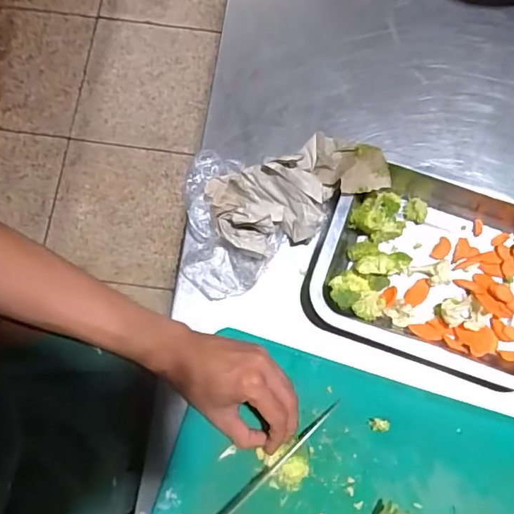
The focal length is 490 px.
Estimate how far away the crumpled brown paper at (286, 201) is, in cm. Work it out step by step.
Edge pixels: (216, 228), (384, 157)
True span ≈ 19.6 cm
Apparent span = sqrt((384 - 216)^2 + (228 - 157)^2) = 182 px
Depth = focal length * true span / apparent span = 490 * 19.6 / 182 = 52.8 cm
